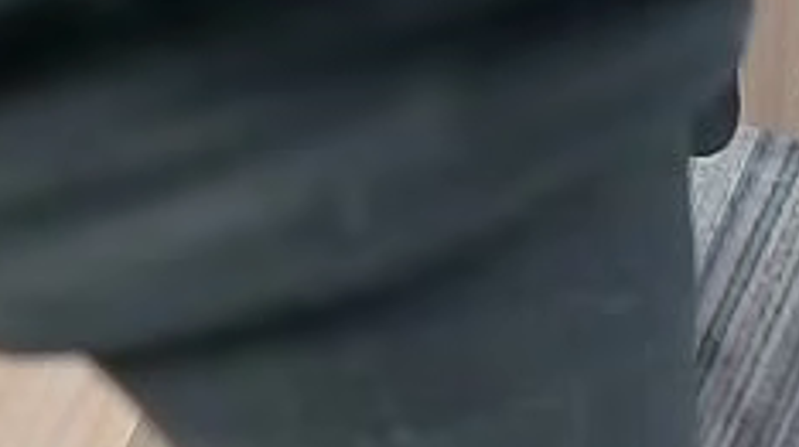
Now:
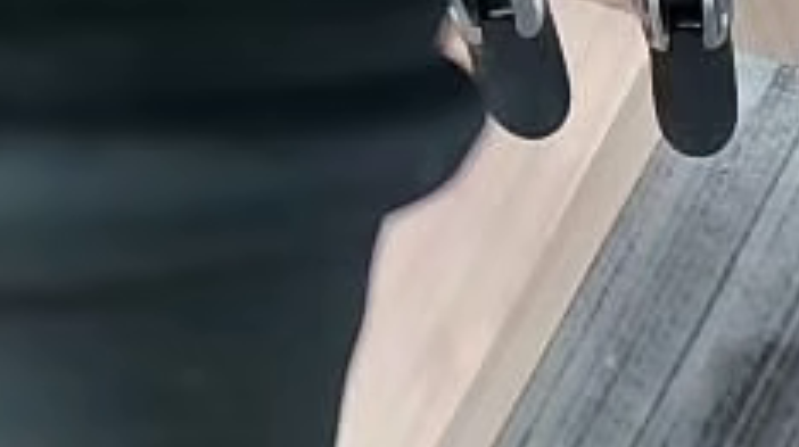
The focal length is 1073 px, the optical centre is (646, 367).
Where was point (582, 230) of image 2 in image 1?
hidden
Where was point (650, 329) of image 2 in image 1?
hidden
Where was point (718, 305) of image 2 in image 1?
hidden
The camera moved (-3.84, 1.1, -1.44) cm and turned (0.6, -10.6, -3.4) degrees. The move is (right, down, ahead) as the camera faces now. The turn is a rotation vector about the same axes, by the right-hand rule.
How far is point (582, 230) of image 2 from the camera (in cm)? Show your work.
Match in image 1: hidden, so can't triangulate
Estimated depth ≈ 60.9 cm
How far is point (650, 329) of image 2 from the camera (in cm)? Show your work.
Match in image 1: hidden, so can't triangulate
Estimated depth ≈ 62.8 cm
